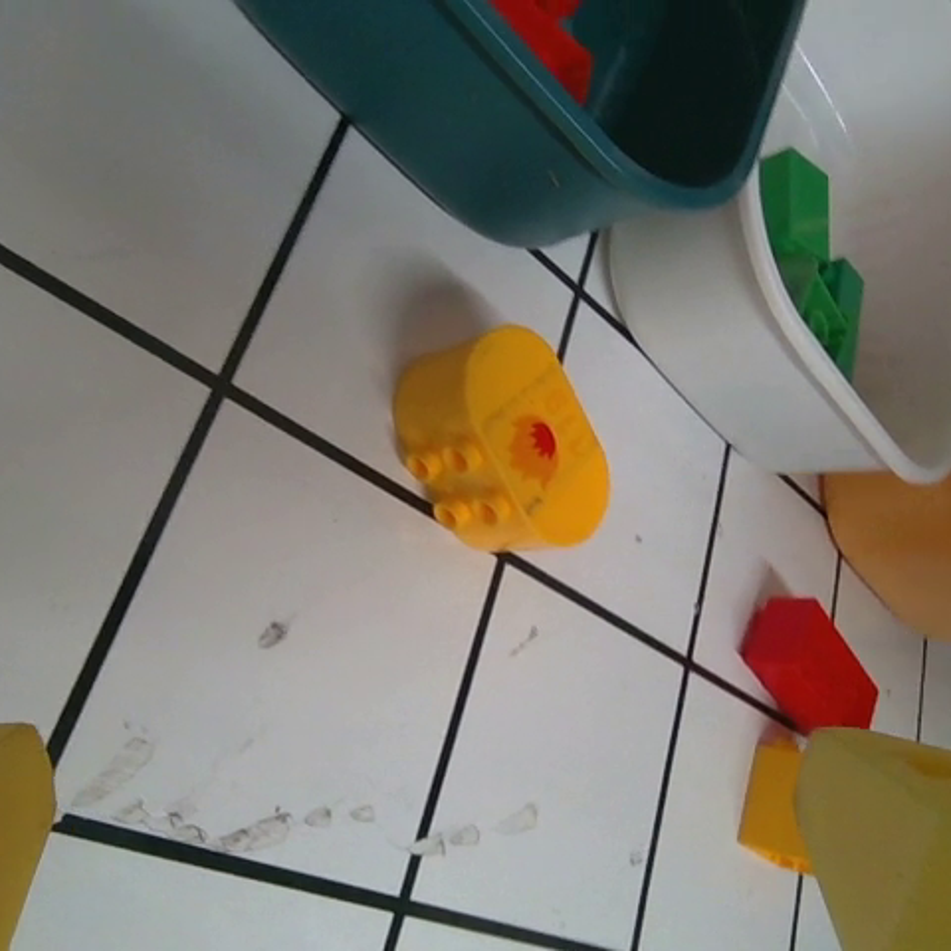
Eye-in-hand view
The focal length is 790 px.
If the red lego at [797, 652] were pushed straight away from the yellow lego at [498, 436], which way would it move from the camera's view, left or right?
right
Which fits the blank to make this true, farther from or closer to: 'the red lego at [797, 652] is ___ the camera than the yellow lego at [498, 436]'?
farther from
Measuring each object's horizontal distance from the right edge of the image, which is farther, the green lego at [793, 183] or the yellow lego at [498, 436]?
the yellow lego
Were the photo printed and hung upside down on a wall, which of the green lego at [793, 183] or the yellow lego at [498, 436] would be seen nearer the floor?
the green lego
